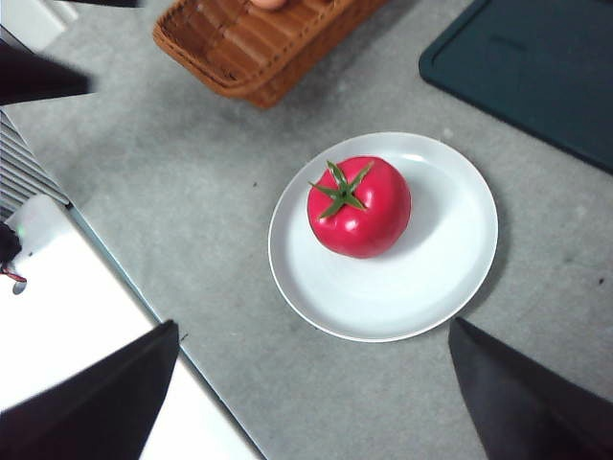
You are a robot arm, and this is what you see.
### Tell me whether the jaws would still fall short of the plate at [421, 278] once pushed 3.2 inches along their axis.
Yes

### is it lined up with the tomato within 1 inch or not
No

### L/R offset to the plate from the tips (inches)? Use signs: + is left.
-3.3

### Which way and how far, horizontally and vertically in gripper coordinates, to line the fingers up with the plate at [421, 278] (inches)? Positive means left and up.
[-3.3, -3.4]

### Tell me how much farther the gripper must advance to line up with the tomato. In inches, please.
7.4

